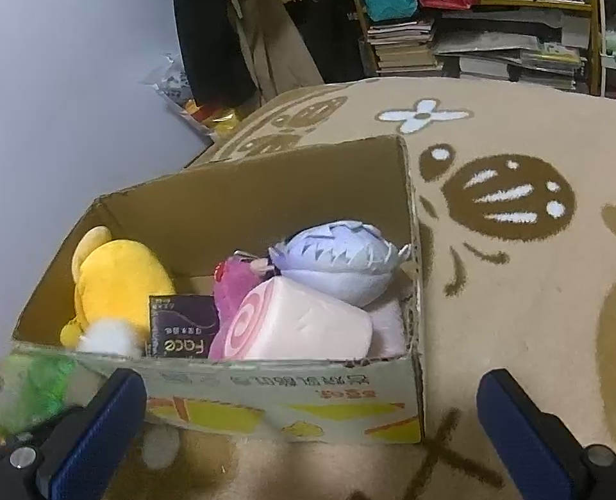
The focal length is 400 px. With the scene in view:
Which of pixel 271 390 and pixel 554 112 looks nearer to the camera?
pixel 271 390

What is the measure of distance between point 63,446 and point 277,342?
0.103 meters

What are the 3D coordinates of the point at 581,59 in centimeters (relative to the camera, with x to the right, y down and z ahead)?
(75.4, -53.6, 81.0)

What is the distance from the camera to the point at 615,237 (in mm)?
238

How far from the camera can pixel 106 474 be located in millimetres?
74

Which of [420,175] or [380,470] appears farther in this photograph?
[420,175]

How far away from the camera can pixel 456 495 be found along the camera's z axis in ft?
0.560

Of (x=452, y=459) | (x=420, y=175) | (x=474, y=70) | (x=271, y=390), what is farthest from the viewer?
(x=474, y=70)

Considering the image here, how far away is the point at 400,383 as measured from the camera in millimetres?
137

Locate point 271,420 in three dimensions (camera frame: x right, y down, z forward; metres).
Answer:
(-0.019, 0.086, 0.187)

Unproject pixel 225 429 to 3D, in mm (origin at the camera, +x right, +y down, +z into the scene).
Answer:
(-49, 107, 215)

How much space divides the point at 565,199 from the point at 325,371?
0.887ft

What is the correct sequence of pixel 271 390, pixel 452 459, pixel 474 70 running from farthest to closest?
pixel 474 70 > pixel 452 459 > pixel 271 390

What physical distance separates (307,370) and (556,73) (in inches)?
45.33

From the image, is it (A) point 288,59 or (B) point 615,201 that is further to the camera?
(A) point 288,59

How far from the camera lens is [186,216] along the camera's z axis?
0.936ft

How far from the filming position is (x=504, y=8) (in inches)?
33.01

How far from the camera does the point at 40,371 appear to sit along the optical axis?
161mm

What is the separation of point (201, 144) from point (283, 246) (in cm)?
129.6

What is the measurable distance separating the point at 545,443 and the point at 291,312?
0.378 feet

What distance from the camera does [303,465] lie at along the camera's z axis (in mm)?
210

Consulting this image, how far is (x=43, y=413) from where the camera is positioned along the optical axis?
149 mm

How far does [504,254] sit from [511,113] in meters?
0.224
